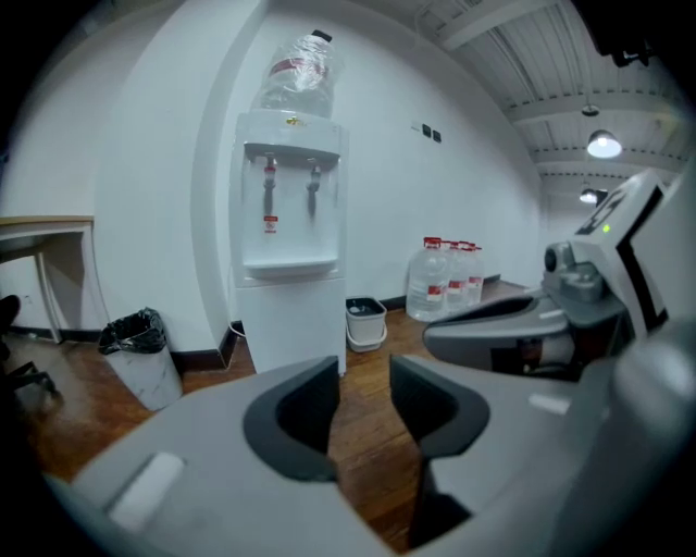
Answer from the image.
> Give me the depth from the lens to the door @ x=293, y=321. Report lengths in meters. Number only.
0.422
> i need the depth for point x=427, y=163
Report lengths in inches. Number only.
38.4
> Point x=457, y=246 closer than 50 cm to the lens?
no
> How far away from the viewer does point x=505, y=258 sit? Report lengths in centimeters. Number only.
177.6
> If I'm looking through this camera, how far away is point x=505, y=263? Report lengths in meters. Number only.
1.804
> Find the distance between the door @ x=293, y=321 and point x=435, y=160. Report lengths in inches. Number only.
54.8
